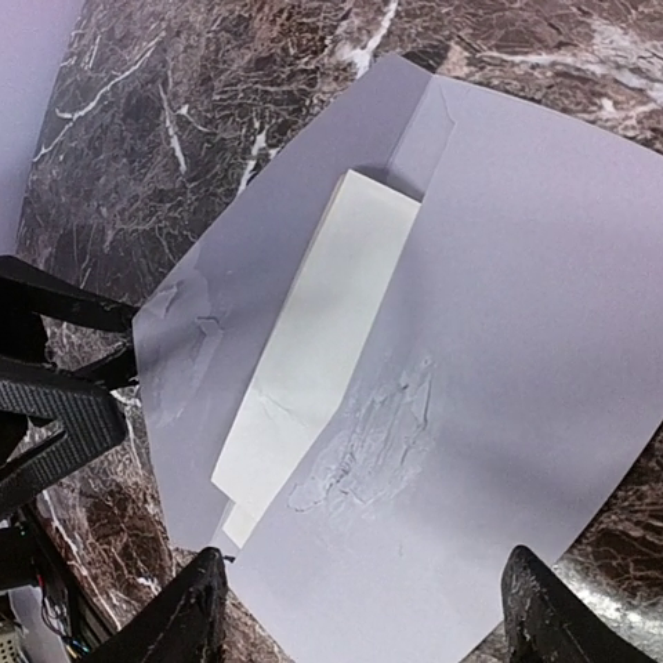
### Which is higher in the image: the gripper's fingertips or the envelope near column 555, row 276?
In the image, the envelope near column 555, row 276 appears higher than the gripper's fingertips.

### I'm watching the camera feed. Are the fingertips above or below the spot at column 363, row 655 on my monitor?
In the picture, the fingertips are above the spot at column 363, row 655.

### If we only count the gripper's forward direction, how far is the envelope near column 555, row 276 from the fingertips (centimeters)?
Around 5.3cm to go.

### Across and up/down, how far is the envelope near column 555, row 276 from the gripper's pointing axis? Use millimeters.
You'd move 51mm right and 49mm up.

